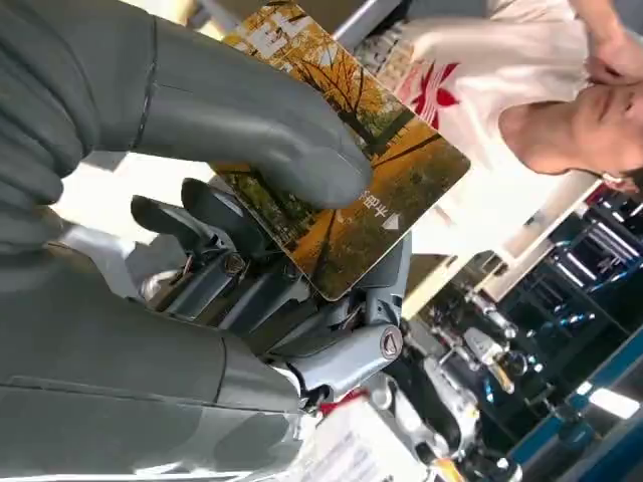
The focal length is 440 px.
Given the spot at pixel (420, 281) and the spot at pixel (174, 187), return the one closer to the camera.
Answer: Going with the spot at pixel (174, 187).
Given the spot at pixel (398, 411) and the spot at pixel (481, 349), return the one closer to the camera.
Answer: Going with the spot at pixel (398, 411).
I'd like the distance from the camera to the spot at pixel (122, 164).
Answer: Looks like 0.57 metres.
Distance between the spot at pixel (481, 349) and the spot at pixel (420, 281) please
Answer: About 1.83 metres apart.
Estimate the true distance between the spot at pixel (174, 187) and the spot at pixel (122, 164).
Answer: Approximately 0.09 metres.
